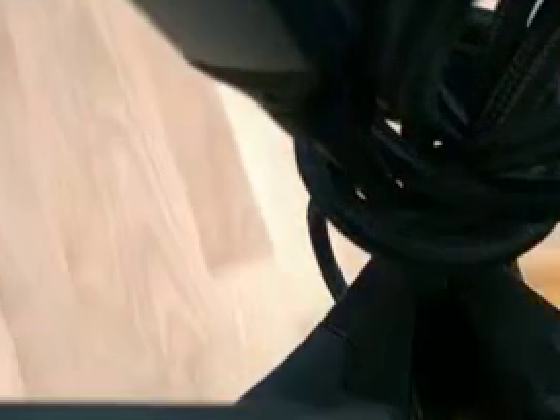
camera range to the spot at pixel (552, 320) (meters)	0.073
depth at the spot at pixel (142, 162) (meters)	0.515
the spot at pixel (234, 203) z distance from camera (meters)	0.505
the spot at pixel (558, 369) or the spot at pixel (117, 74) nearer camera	spot at pixel (558, 369)
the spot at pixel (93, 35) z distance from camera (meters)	0.541
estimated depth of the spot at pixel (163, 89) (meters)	0.529
